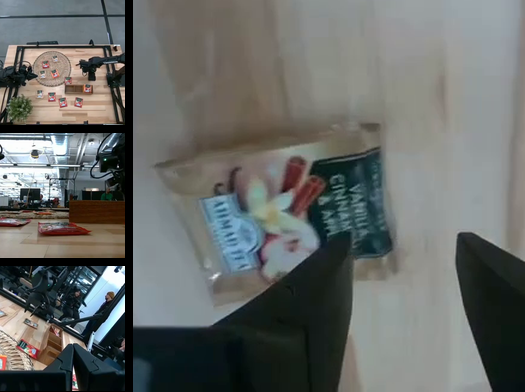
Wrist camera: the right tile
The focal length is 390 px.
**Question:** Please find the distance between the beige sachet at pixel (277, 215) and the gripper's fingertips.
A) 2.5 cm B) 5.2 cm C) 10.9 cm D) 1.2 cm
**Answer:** B) 5.2 cm

